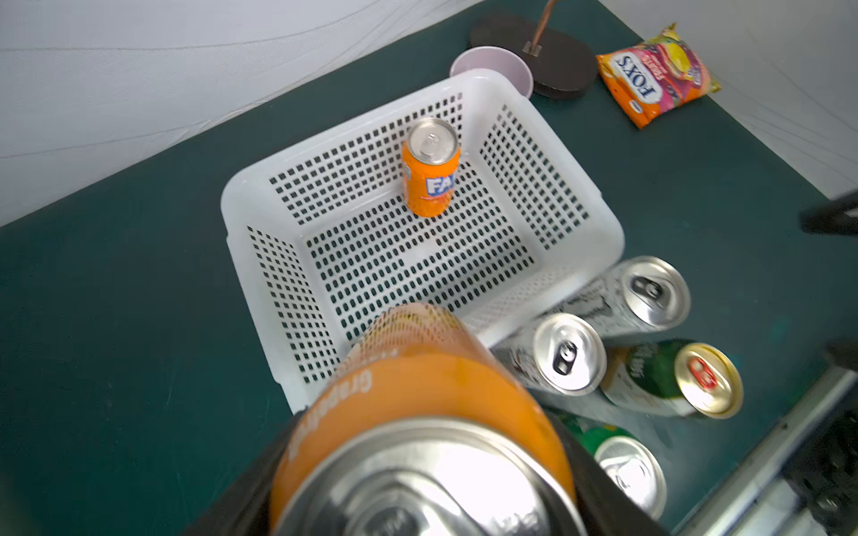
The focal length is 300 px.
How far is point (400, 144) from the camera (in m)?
0.37
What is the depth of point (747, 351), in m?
0.37
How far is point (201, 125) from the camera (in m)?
0.44
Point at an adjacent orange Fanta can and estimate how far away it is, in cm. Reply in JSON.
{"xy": [430, 149], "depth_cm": 30.1}
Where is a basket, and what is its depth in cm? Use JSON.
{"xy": [335, 253], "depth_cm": 38.7}
